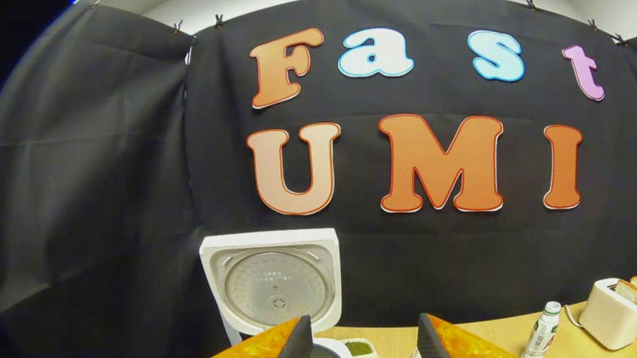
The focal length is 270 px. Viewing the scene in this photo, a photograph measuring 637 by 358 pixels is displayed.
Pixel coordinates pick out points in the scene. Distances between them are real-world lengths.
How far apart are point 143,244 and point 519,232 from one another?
1.18m

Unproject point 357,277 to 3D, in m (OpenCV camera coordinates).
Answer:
(0.117, 0.350, 0.760)

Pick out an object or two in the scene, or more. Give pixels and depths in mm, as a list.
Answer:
- lid [273,280]: 431 mm

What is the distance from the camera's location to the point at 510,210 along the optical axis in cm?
59.7

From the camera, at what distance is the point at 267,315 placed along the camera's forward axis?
0.45m

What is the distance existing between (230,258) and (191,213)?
653 millimetres

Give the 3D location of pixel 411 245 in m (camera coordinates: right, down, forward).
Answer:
(0.268, 0.216, 0.705)

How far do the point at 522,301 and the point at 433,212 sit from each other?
1.562 feet

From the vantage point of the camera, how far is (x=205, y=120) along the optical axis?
3.151ft

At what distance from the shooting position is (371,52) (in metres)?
0.74

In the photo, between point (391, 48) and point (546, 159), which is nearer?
point (546, 159)

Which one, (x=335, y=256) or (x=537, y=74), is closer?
(x=335, y=256)

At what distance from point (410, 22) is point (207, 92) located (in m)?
0.80

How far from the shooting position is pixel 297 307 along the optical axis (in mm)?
445

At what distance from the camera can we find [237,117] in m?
0.92

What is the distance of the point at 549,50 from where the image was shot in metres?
0.52

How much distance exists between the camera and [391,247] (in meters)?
0.72

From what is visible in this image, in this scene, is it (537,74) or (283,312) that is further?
(537,74)
